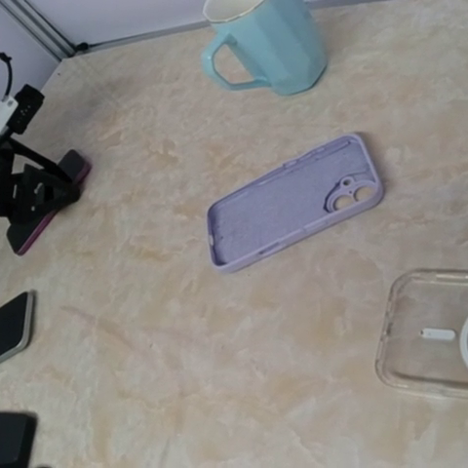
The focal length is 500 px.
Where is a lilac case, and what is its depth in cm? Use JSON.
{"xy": [294, 202], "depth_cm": 40.4}
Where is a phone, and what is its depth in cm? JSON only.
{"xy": [0, 335], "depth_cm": 50.2}
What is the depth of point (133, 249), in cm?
47.8
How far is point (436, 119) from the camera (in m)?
0.380
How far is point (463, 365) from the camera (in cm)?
28.1
